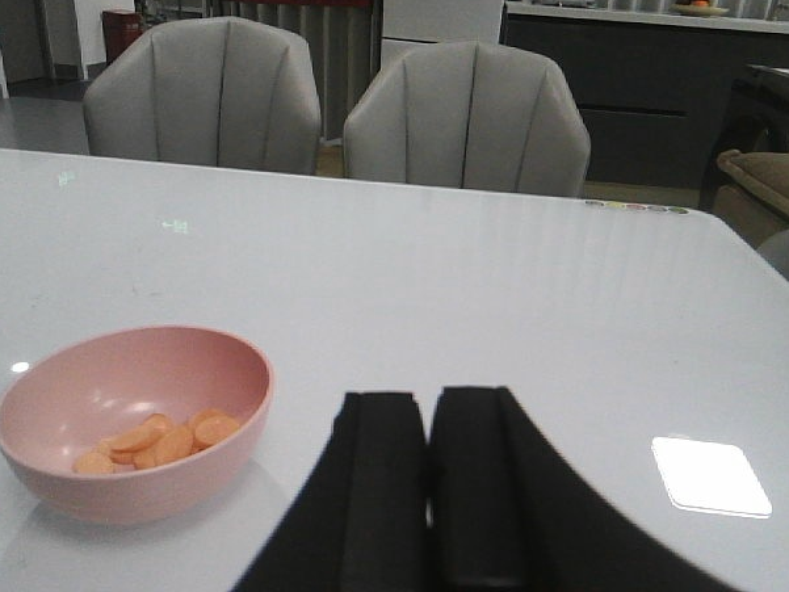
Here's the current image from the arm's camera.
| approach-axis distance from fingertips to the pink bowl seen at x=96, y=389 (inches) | 8.9 |
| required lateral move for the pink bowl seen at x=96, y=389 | left |
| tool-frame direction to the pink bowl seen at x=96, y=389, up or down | down |
